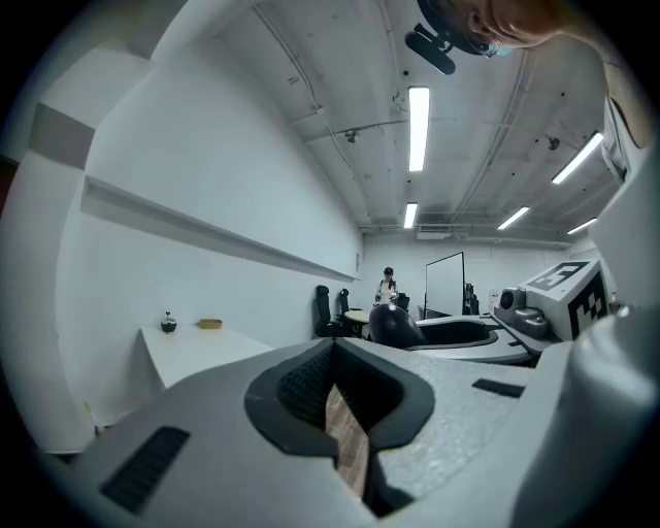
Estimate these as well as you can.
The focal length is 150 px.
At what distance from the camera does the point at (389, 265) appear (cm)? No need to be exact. 476 cm.
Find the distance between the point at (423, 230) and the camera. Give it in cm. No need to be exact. 400 cm.
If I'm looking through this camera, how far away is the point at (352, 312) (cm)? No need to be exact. 259 cm.
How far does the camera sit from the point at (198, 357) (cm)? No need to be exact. 54 cm.
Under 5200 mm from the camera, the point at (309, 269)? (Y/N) Y.
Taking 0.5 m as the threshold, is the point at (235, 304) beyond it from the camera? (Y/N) Y.
